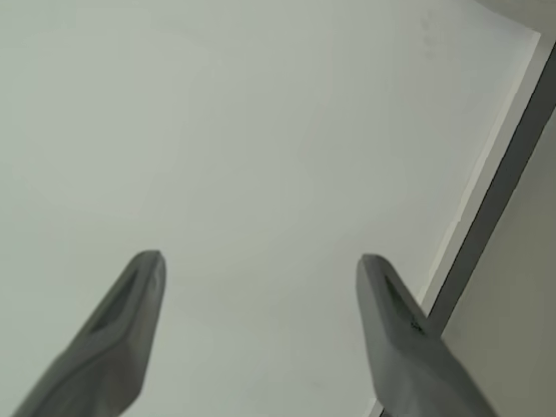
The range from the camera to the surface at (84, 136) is 56.4 cm.
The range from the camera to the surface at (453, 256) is 72.9 cm.
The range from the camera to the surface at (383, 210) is 68.1 cm.
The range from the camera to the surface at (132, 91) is 54.9 cm.
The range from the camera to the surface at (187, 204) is 62.8 cm.
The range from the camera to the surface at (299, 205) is 65.5 cm.
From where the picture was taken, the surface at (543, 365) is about 60.5 cm away.
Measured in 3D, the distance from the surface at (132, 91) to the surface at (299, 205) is 25.2 cm.
